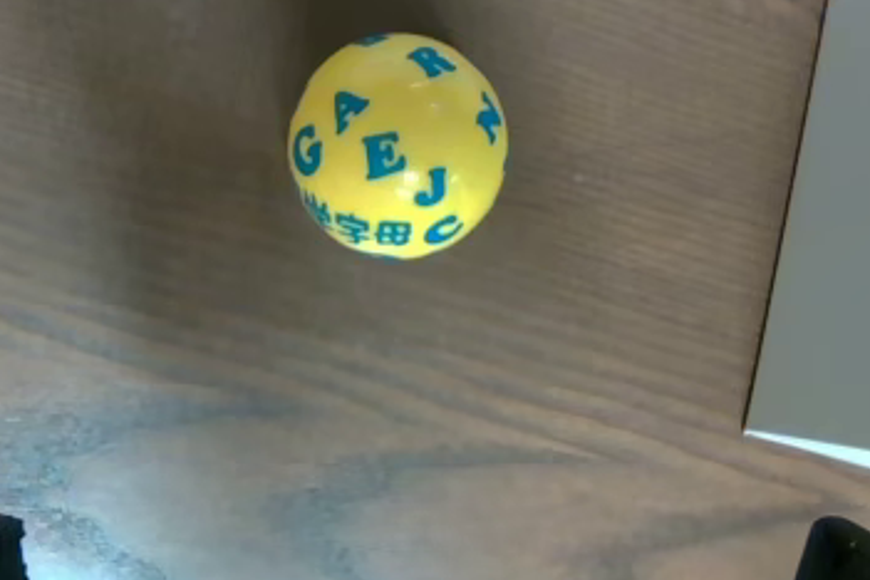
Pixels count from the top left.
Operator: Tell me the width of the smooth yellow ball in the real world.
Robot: 0.061 m
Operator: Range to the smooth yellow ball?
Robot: 0.213 m
